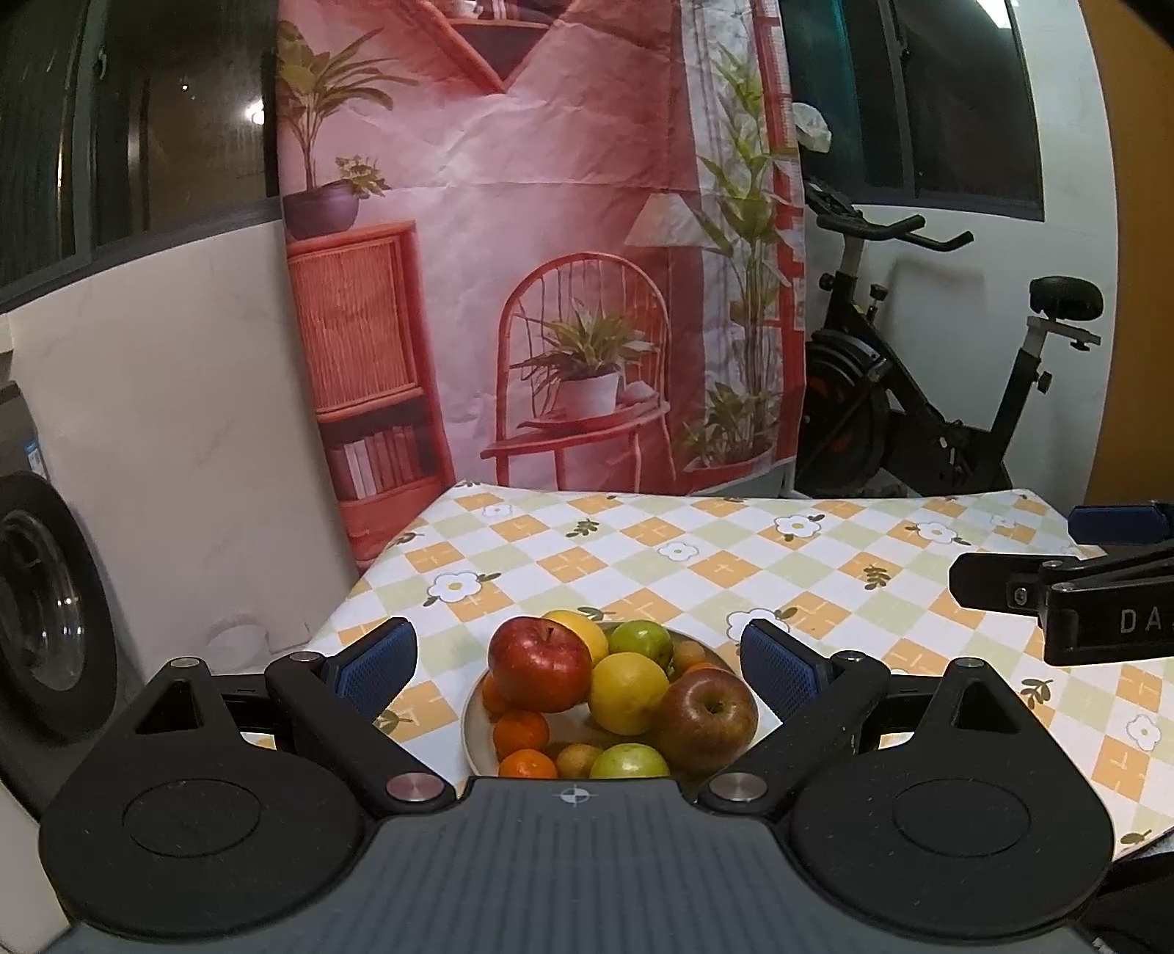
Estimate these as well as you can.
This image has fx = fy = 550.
**Question:** Please identify which of the lemon and the green fruit is nearest the camera.
**Answer:** green fruit

**Question:** narrower than 0.09 meters, the red apple at column 539, row 664? Answer yes or no.
**Answer:** yes

**Question:** What's the 3D distance the green fruit at column 630, row 762 to the lemon at column 628, row 694 (m)? Digits only.
**Answer:** 0.052

**Question:** Compute the depth of the darker apple at column 704, row 720 in camera coordinates. (in m) Digits only.
**Answer:** 0.287

